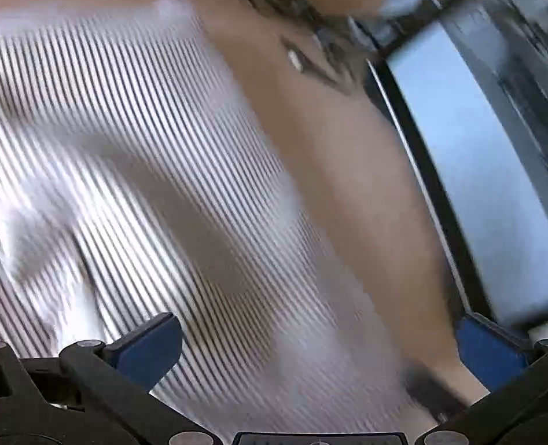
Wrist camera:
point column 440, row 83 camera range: 0.422 metres
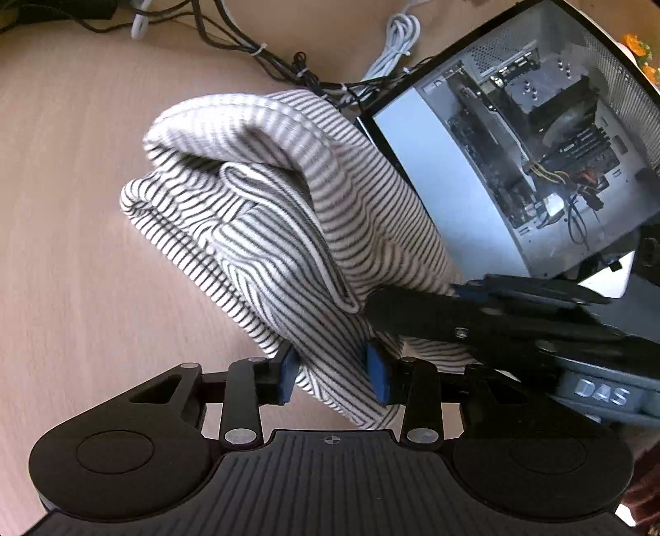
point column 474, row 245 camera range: 0.342 metres
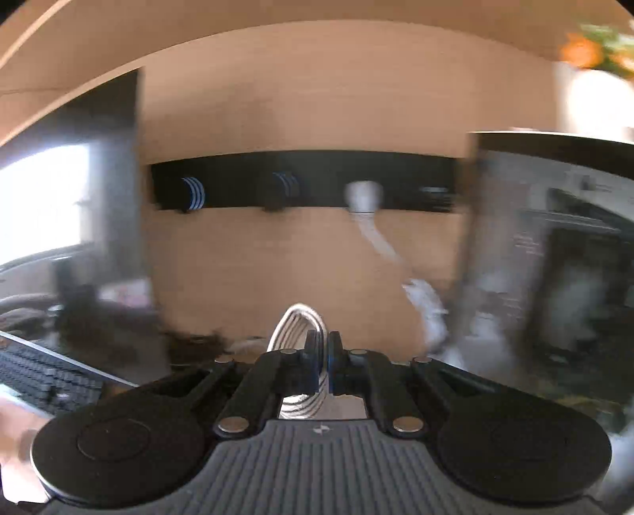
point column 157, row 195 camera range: 0.422 metres
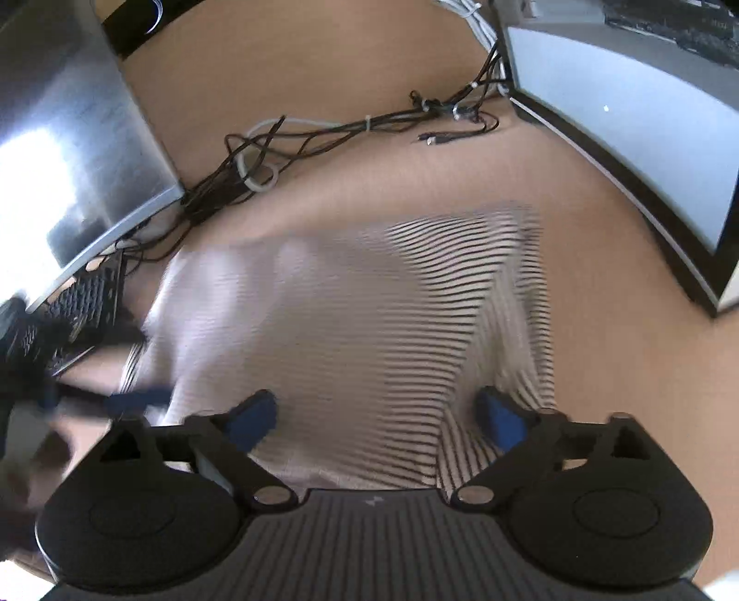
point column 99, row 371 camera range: 0.316 metres
